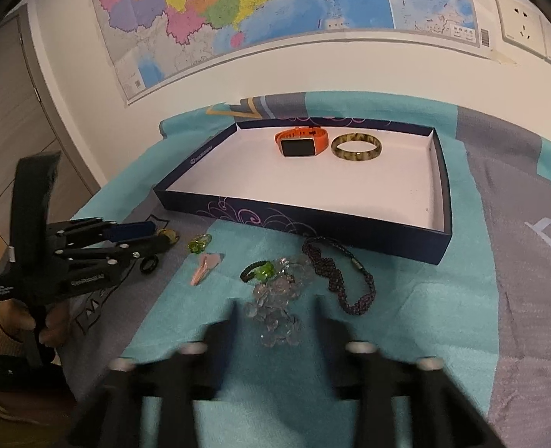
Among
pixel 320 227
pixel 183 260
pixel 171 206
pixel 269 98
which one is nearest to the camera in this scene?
pixel 320 227

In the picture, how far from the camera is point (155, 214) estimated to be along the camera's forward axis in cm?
27.5

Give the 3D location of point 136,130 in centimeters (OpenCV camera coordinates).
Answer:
(-49.0, -34.5, 68.9)

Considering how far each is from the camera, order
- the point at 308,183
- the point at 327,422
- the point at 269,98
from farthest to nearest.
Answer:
the point at 269,98 > the point at 308,183 > the point at 327,422

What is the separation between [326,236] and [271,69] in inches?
14.19

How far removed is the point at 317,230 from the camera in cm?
17.2

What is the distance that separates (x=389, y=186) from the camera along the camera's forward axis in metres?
0.206

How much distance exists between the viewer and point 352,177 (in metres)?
0.228

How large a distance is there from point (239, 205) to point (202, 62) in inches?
16.64

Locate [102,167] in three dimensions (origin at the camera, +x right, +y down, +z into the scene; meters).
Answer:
(-1.002, -0.359, 1.076)

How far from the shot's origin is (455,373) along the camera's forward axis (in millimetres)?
82

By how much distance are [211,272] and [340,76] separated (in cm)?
35.6

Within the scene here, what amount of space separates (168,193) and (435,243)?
0.254m

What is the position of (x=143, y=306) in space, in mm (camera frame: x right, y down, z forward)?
(-114, 69, 172)

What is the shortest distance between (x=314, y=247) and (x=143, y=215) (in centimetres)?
23.6

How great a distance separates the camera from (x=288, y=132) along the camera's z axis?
12.14 inches

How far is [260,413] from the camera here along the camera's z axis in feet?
0.322

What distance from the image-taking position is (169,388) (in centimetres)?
5.9

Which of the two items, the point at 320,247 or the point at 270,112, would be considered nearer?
the point at 320,247

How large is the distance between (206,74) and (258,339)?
0.522 meters

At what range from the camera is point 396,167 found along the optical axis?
22.6 cm

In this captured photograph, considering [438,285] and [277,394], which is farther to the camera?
[438,285]

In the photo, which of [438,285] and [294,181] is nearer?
[438,285]
